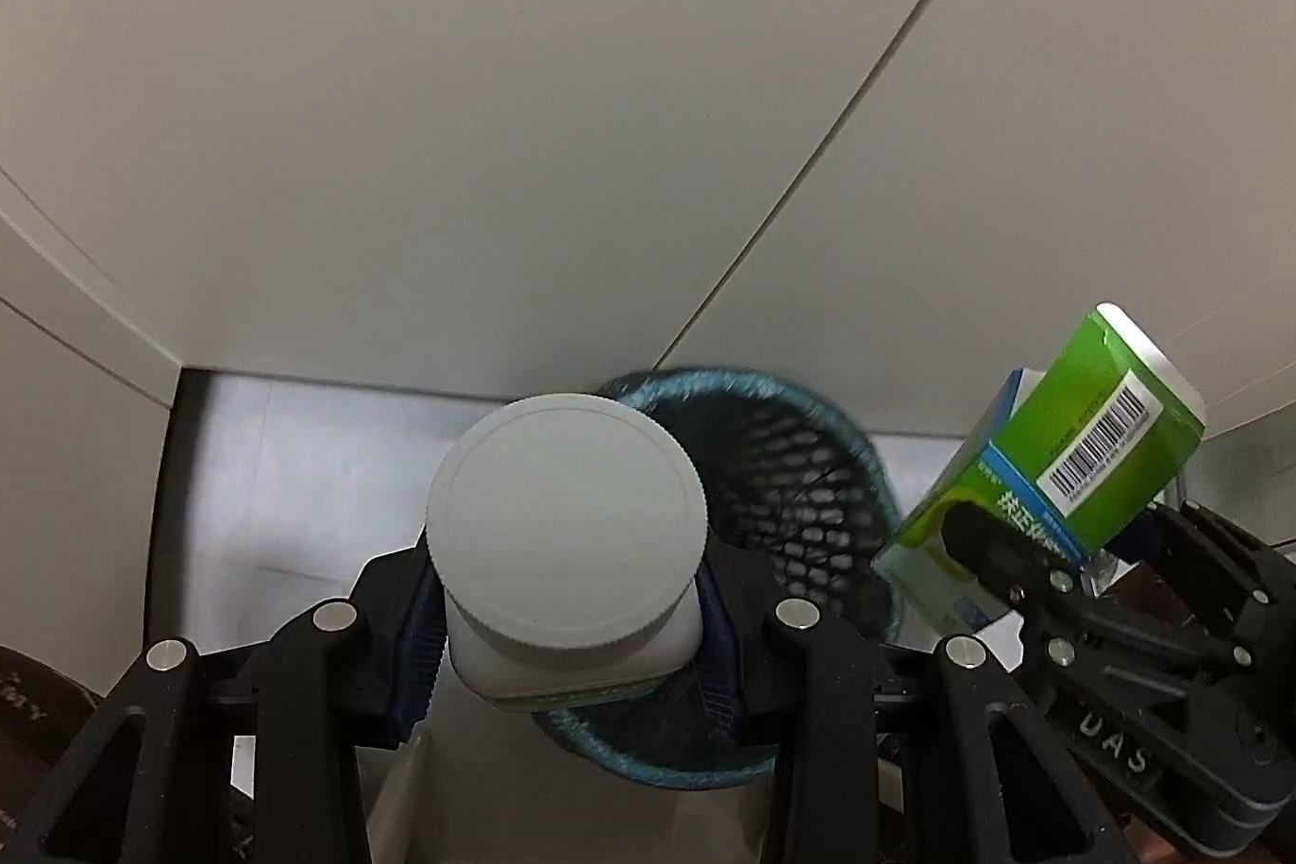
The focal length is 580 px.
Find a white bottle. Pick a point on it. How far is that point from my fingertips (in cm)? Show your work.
Where the fingertips would meet: pixel (561, 522), depth ≈ 13.1 cm
White bottle: pixel (565, 510), depth ≈ 7.2 cm
Ahead = object depth - fingertip depth = 7.2 - 13.1 = -5.9 cm
Right of the fingertips ≈ 0.1 cm
Down from the fingertips ≈ -1.7 cm
Straight-line distance = √(ahead² + right² + down²) = √((-5.9)² + 0.1² + (-1.7)²) = 6.1 cm
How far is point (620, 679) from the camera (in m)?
0.078
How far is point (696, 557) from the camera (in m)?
0.068
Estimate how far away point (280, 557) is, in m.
0.540
